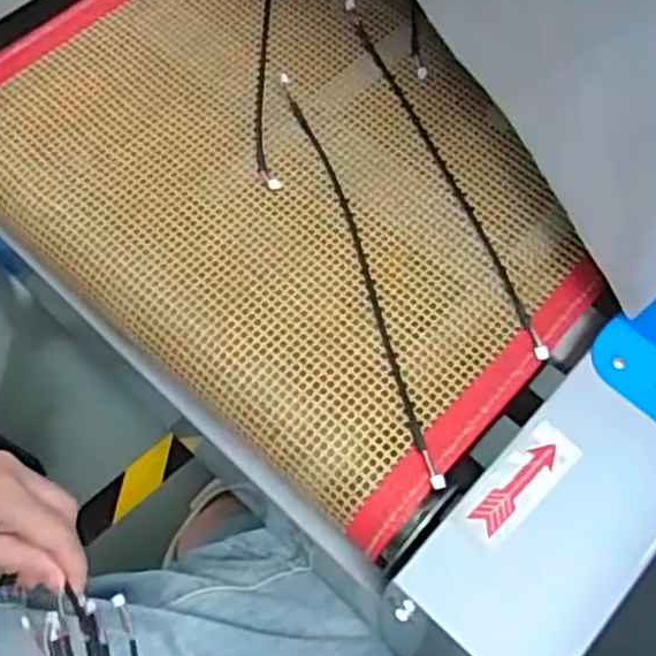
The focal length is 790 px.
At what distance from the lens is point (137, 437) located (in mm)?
1004

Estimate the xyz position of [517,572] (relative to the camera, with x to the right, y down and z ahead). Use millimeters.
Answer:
(90, 116, 376)

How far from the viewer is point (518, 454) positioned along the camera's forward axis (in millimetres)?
399

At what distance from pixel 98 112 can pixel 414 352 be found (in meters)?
0.257

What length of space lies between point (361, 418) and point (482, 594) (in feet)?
0.343

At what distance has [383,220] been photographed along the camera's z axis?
47.1cm

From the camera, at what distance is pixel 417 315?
0.444 meters

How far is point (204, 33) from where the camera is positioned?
1.753 feet

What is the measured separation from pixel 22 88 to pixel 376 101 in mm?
226

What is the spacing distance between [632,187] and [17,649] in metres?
0.414

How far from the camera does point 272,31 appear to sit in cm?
54.1

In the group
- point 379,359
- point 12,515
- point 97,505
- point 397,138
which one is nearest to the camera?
point 12,515

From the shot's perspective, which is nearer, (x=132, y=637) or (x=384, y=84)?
(x=132, y=637)

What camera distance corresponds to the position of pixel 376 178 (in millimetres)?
484

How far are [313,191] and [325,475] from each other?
0.173 meters

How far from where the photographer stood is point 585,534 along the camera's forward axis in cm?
38.4

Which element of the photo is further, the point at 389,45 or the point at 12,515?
the point at 389,45

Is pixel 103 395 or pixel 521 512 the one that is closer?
pixel 521 512

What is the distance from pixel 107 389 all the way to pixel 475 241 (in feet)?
2.229

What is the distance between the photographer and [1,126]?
1.632 ft

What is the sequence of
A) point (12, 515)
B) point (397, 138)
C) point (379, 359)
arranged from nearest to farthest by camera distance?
1. point (12, 515)
2. point (379, 359)
3. point (397, 138)

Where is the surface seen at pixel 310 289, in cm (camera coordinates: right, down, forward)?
(-1.0, -2.2, 45.2)

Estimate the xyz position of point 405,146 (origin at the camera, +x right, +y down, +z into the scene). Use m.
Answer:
(0.049, -0.114, 0.497)
